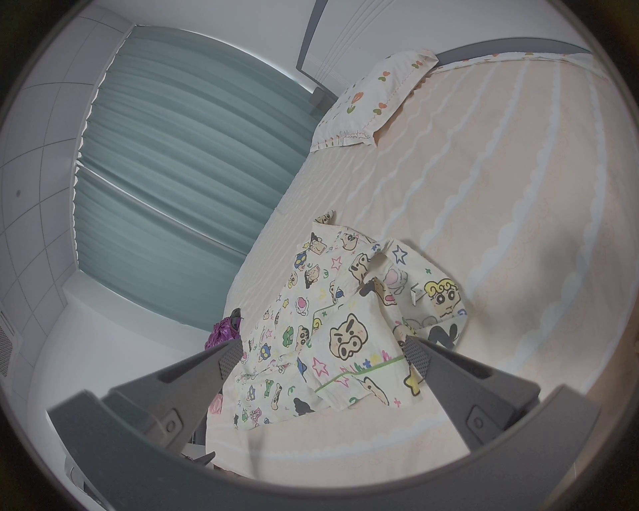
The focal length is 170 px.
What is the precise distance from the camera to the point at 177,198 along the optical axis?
4.252 ft

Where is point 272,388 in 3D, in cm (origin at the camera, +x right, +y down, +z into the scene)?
(-9.3, 26.4, 28.5)

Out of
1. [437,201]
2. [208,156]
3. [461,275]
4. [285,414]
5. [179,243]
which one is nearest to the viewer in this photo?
[461,275]

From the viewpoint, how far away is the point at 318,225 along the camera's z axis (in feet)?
1.196

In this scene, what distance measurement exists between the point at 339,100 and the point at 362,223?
85.1 cm

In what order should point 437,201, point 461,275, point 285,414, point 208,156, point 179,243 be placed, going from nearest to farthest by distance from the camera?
point 461,275 < point 437,201 < point 285,414 < point 208,156 < point 179,243

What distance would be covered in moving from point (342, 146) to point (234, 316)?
0.916 meters

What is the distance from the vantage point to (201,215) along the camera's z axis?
1.447 m

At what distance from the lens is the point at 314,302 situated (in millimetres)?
327

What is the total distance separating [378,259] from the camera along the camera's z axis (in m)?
0.235

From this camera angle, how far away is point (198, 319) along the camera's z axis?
208.4 cm

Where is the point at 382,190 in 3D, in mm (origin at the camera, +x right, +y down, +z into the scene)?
(116, -120, 295)

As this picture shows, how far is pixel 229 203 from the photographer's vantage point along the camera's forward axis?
57.95 inches

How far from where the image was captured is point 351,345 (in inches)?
6.01

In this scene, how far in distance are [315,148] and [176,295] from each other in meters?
2.319

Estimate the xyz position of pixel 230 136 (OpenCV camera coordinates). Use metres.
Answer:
(-0.753, -1.012, 1.173)

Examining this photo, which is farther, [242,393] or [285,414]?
[242,393]

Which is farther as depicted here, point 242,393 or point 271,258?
point 271,258

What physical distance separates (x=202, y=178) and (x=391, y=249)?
1.714 meters

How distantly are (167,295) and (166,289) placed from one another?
0.102 metres

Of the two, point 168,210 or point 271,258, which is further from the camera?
point 168,210

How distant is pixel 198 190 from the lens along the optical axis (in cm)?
132.5

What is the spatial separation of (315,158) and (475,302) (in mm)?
982
